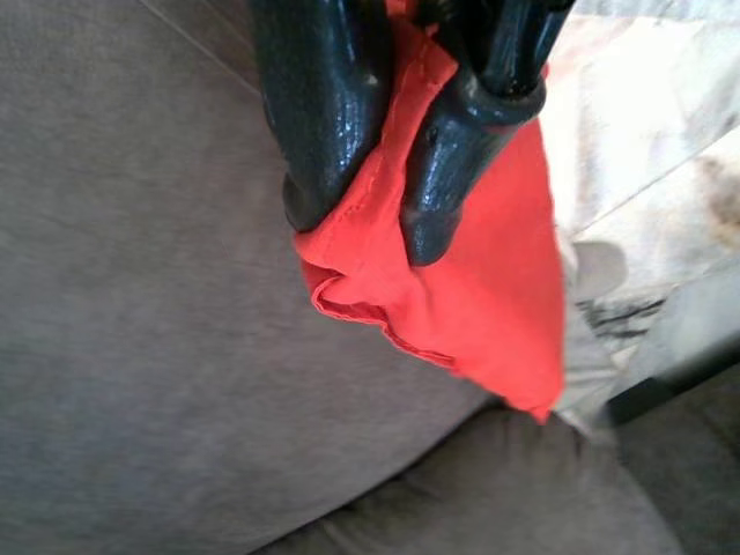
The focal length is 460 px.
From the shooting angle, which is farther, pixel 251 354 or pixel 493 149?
pixel 251 354

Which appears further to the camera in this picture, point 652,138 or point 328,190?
point 652,138

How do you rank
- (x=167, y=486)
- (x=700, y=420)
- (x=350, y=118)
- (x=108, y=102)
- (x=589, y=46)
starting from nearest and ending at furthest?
(x=350, y=118)
(x=108, y=102)
(x=167, y=486)
(x=589, y=46)
(x=700, y=420)

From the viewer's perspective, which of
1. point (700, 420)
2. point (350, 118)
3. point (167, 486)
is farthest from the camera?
point (700, 420)

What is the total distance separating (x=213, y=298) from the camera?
11.88 inches

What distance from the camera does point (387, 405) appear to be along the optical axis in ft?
1.269

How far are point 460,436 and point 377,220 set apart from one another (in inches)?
15.70

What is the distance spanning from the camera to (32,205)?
254 mm

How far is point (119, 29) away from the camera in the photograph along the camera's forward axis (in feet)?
0.816

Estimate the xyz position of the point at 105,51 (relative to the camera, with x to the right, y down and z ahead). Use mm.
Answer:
(-146, -122, 247)

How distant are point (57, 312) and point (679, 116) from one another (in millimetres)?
916

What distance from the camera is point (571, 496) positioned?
371mm

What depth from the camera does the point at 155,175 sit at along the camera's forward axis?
268mm

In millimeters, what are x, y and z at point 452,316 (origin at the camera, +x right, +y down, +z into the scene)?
(21, 11, 124)

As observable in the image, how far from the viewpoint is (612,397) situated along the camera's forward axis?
112.7 centimetres

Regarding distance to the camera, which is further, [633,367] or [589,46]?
[633,367]

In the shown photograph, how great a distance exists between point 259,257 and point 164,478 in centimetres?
21.0

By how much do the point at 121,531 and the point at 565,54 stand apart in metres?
0.812

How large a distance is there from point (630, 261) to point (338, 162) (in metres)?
1.000

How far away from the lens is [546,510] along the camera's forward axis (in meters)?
0.371

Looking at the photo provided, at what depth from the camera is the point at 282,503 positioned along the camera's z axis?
41.9cm

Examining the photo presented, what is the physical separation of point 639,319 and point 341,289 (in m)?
1.092

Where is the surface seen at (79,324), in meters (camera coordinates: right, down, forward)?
(-0.185, 0.030, 0.287)
